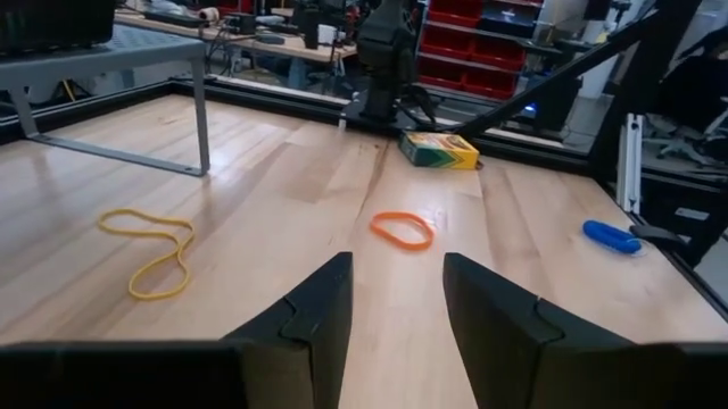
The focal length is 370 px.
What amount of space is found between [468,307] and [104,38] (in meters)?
0.294

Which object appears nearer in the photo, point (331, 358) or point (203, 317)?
point (331, 358)

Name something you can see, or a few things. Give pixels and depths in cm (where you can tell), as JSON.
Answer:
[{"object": "yellow-green box", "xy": [439, 150], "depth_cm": 51.2}, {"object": "orange band", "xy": [400, 230]}, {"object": "yellow band", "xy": [179, 247]}]

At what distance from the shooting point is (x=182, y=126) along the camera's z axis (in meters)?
0.512

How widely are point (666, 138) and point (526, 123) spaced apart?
3.979ft

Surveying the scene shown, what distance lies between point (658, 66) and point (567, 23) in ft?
12.042

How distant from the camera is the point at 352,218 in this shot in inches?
14.45

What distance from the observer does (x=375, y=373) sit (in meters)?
0.219

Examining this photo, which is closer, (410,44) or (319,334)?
(319,334)

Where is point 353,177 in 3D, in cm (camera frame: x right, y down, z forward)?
(-1.7, -3.7, 45.0)

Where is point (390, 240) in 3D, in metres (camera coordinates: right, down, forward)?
(0.022, 0.030, 0.344)

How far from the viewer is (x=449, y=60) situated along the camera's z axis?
4.089 m

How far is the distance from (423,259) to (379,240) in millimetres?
45

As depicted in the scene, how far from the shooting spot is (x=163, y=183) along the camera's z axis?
372mm

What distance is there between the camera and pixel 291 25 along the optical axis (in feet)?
7.226

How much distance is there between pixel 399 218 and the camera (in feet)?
1.249

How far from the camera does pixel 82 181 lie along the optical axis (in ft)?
1.162

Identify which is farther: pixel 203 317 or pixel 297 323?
pixel 203 317
